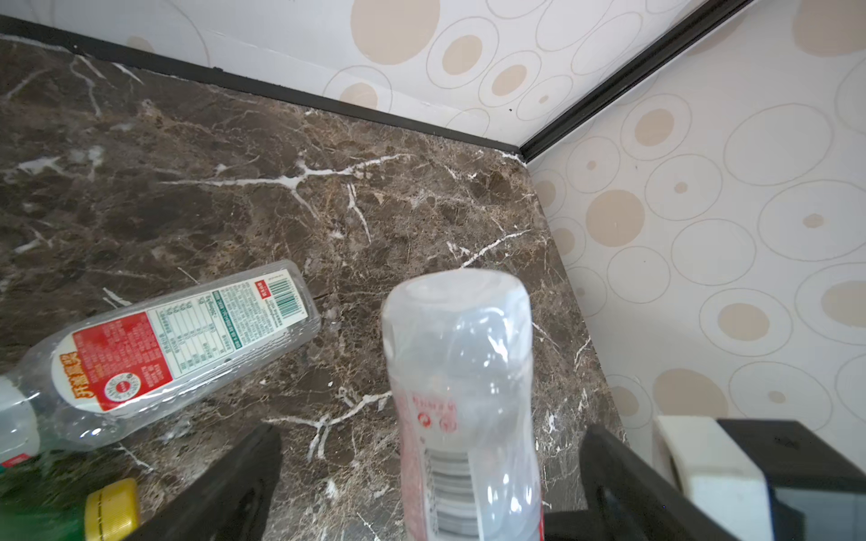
Would the gripper have to move left or right to meet the bottle at (124, 367)?
left

how far forward along the tool axis is the bottle at (124, 367) relative to the finger tips
I need it in inches.
2.2 inches

